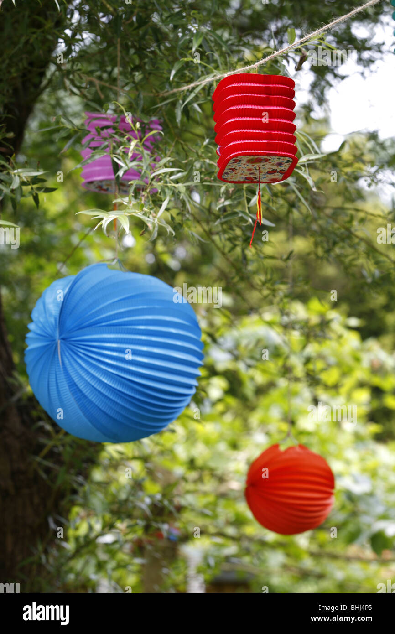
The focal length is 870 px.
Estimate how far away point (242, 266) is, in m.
1.663
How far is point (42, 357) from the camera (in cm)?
120.9
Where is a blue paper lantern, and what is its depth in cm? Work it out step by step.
Pixel: (112, 354)
Opposite edges: (36, 304), (188, 402)
Apparent size = sqrt((188 - 36)^2 + (402 - 304)^2) = 181 px
Actual size: about 24.3 cm
Depth = focal length * actual size / apparent size = 870 * 24.3 / 181 = 116.8 cm
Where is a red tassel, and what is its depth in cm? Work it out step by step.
Pixel: (258, 210)
Opposite edges: (250, 248), (260, 167)
Apparent size = sqrt((260 - 250)^2 + (248 - 167)^2) = 82 px
Actual size: about 10.8 cm
Depth = focal length * actual size / apparent size = 870 * 10.8 / 82 = 114.6 cm
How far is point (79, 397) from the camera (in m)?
1.152
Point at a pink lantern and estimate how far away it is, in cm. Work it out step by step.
Pixel: (103, 163)
Opposite edges: (93, 191), (134, 119)
Apparent size = sqrt((134 - 93)^2 + (191 - 119)^2) = 83 px
Actual size: about 12.5 cm
Depth = focal length * actual size / apparent size = 870 * 12.5 / 83 = 131.0 cm
